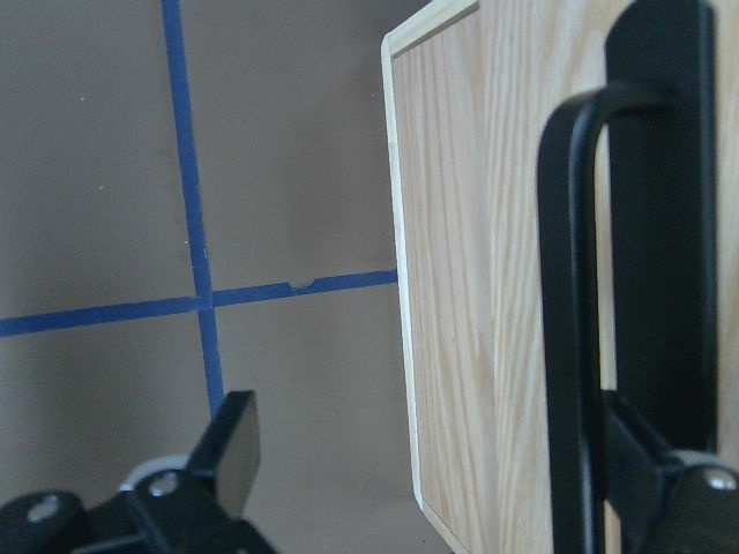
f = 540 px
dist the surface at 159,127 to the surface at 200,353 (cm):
14
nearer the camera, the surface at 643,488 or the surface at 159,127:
surface at 643,488
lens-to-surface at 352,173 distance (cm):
36
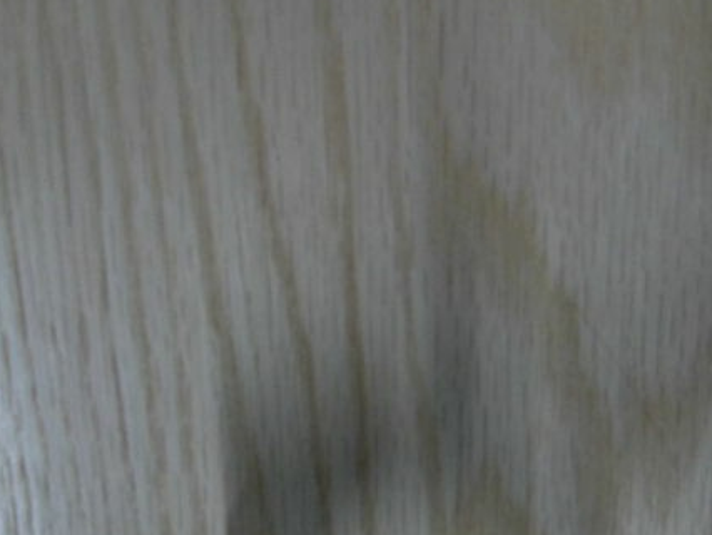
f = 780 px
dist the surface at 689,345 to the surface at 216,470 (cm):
10
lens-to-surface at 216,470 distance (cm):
16
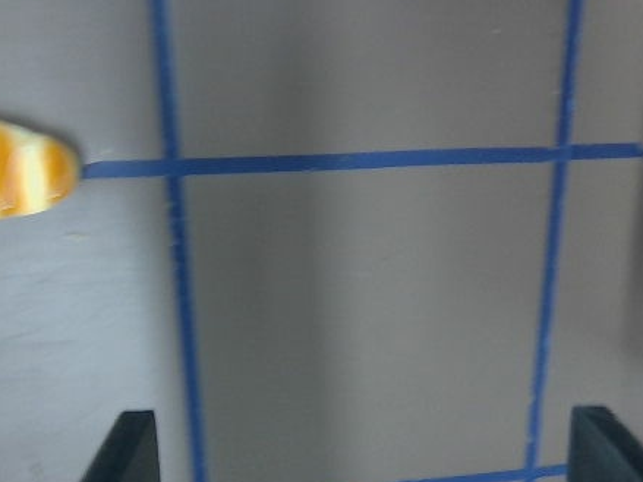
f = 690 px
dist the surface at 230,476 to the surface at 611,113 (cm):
34
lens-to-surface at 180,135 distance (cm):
38
